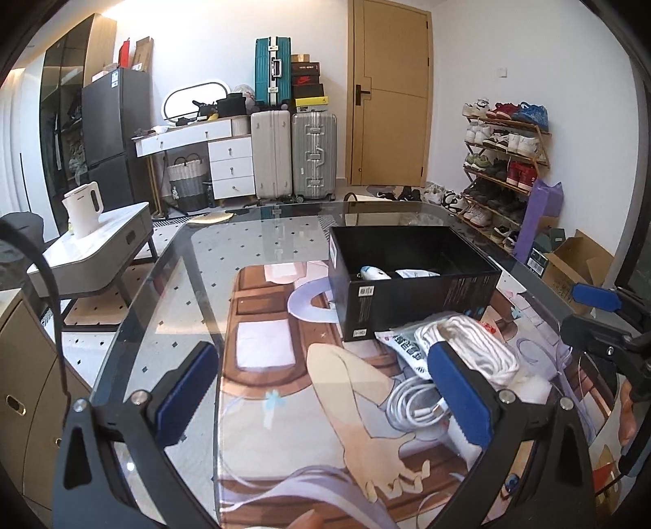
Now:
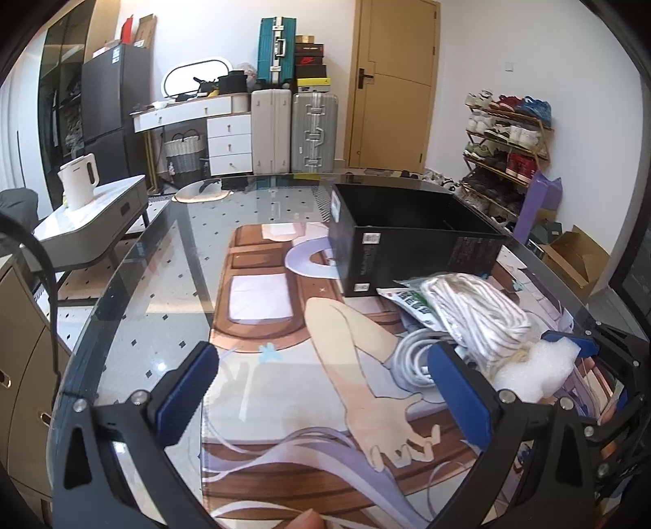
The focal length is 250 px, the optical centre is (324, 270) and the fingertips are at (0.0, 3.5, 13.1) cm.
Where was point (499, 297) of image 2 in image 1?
[489, 341]
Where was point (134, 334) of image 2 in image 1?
[144, 361]
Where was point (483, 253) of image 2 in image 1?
[479, 290]
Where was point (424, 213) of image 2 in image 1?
[420, 249]
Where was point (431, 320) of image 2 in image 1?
[423, 367]
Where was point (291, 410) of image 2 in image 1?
[295, 450]
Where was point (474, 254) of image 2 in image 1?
[469, 292]
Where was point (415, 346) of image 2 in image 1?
[408, 392]
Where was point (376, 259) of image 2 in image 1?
[372, 308]
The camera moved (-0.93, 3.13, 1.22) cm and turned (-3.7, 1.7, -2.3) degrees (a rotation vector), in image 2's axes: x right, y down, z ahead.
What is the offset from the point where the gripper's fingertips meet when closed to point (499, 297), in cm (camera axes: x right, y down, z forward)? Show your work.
Match in image 1: (489, 341)
Lens distortion: too large to triangulate
Depth by eye: about 15.9 cm
Right of the camera: about 13.6 cm
Down from the camera: about 2.1 cm
From the fingertips = (right, down, depth) - fingertips = (13.6, 2.1, 15.9) - (0.0, 3.5, 13.1) = (13.6, -1.4, 2.8) cm
Between the fingers? no
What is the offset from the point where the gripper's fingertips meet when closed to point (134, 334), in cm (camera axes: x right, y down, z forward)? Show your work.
Match in image 1: (144, 361)
Lens distortion: too large to triangulate
Depth by eye: about 18.0 cm
Right of the camera: about -17.9 cm
Down from the camera: about 6.0 cm
From the fingertips = (right, down, depth) - fingertips = (-17.9, 6.0, 18.0) - (0.0, 3.5, 13.1) = (-17.9, 2.5, 4.9) cm
Between the fingers? no
